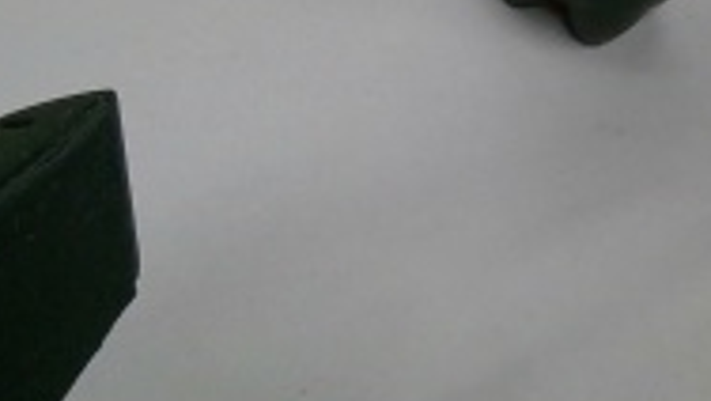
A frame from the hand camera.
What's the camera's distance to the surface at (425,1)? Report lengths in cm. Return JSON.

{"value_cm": 23.7}

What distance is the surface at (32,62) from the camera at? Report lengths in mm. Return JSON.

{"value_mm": 202}

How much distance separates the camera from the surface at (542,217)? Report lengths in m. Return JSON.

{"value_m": 0.203}

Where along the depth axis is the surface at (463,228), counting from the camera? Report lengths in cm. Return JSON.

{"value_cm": 19.8}

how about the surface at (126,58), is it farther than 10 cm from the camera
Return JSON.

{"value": true}

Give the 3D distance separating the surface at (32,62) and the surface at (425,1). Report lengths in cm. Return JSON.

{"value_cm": 10.5}

